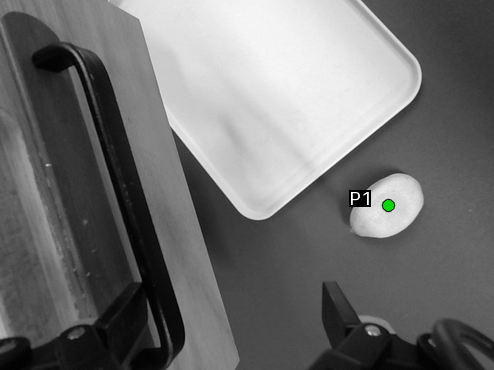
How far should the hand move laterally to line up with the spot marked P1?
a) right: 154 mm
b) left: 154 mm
a)
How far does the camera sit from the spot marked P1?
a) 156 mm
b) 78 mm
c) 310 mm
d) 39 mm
c)
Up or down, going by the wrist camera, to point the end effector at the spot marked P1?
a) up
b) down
a)
